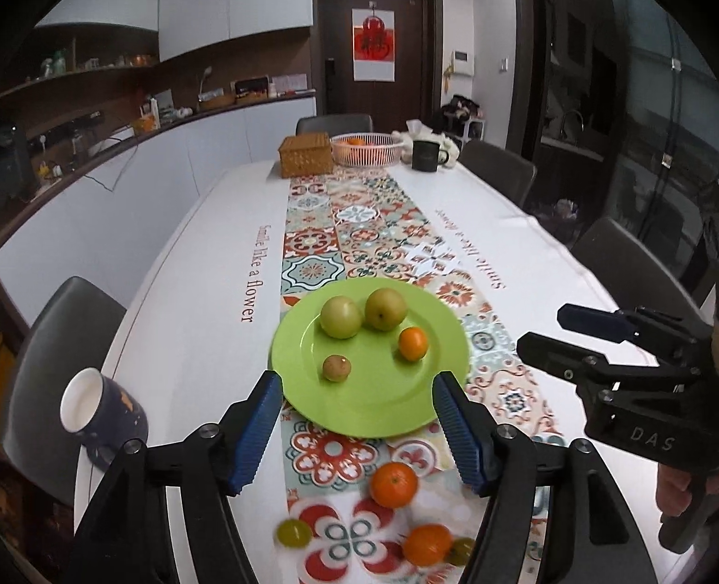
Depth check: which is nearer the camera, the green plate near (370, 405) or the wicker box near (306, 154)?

the green plate

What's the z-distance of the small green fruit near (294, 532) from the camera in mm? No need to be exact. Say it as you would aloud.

one hundred fifty-three millimetres

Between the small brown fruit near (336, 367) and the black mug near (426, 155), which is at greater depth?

the black mug

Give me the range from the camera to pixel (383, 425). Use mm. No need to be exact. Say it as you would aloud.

two hundred thirty-two millimetres

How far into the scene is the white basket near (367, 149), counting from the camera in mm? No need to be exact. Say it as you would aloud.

seven hundred ninety-six millimetres

